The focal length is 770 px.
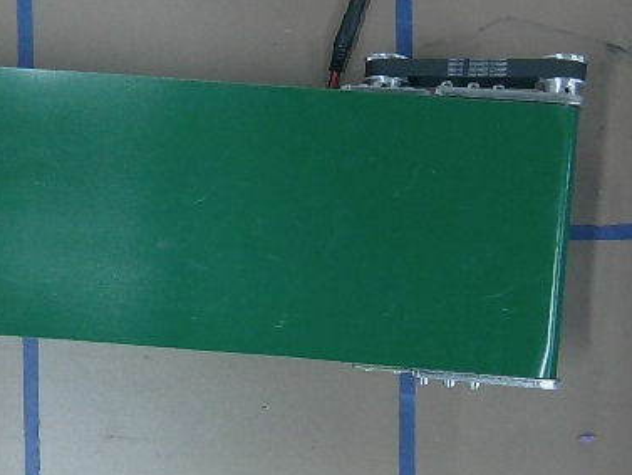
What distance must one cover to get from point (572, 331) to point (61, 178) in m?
0.326

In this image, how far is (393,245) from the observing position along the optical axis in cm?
43.0

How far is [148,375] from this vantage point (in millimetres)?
502

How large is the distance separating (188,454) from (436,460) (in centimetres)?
16.2

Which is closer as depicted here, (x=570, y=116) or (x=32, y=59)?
(x=570, y=116)

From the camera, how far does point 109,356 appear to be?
503 mm

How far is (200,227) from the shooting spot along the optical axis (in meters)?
0.435

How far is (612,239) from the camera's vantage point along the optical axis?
0.495 metres

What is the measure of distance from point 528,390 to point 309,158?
0.684ft

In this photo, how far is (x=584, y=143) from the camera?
0.497 metres

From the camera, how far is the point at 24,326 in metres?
0.434

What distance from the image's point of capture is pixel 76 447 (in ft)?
1.647

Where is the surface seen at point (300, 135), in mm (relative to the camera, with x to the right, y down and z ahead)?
(-8, -57, 435)

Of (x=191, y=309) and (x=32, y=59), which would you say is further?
(x=32, y=59)

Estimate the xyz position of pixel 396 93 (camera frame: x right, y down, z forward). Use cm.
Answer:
(4.4, -7.9, 43.3)

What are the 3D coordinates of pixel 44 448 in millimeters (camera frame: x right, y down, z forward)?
(-179, 139, 503)

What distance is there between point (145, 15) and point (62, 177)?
13.2cm

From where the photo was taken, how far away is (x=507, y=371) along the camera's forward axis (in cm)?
42.3

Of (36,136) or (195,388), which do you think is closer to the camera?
(36,136)

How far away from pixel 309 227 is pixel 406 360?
0.299 ft

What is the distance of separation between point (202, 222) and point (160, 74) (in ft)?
0.411
